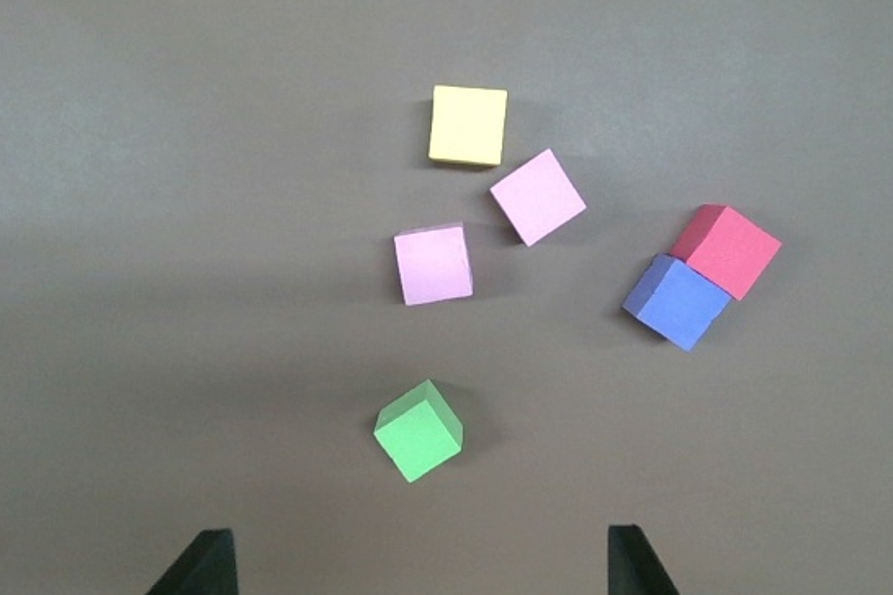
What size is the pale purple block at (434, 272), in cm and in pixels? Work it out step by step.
Physical size ~ 6.3 cm
Endpoints: (428, 229), (439, 300)
Size in the image = sqrt((439 - 428)**2 + (300 - 229)**2) = 72 px
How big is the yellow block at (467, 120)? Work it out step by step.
Physical size ~ 6.0 cm
Endpoints: (465, 162), (470, 88)
Size in the image = sqrt((470 - 465)**2 + (162 - 88)**2) = 74 px
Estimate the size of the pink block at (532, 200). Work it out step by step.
Physical size ~ 5.9 cm
Endpoints: (509, 216), (568, 178)
Size in the image = sqrt((568 - 509)**2 + (216 - 178)**2) = 70 px
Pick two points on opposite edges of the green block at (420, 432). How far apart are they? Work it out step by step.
Physical size ~ 7.4 cm
Endpoints: (398, 399), (440, 463)
Size in the image = sqrt((440 - 398)**2 + (463 - 399)**2) = 77 px
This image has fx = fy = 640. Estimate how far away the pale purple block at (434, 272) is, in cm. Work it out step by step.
Distance from the camera = focal length * physical size / size in the image = 640 * 6.3 / 72 = 56.0 cm
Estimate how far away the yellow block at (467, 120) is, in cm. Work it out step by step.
Distance from the camera = focal length * physical size / size in the image = 640 * 6.0 / 74 = 51.9 cm
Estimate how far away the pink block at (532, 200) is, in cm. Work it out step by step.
Distance from the camera = focal length * physical size / size in the image = 640 * 5.9 / 70 = 53.9 cm
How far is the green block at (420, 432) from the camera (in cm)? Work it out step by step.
Distance from the camera = focal length * physical size / size in the image = 640 * 7.4 / 77 = 61.5 cm
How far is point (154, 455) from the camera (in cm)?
66.4
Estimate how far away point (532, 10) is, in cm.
56.3
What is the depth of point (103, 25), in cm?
58.3
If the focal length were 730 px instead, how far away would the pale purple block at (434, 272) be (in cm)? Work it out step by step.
Distance from the camera = focal length * physical size / size in the image = 730 * 6.3 / 72 = 63.9 cm
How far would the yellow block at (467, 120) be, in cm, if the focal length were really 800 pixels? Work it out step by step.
Distance from the camera = focal length * physical size / size in the image = 800 * 6.0 / 74 = 64.9 cm
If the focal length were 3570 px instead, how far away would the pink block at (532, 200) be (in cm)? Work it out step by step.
Distance from the camera = focal length * physical size / size in the image = 3570 * 5.9 / 70 = 300.9 cm
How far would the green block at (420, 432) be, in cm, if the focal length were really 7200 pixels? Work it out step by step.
Distance from the camera = focal length * physical size / size in the image = 7200 * 7.4 / 77 = 691.9 cm
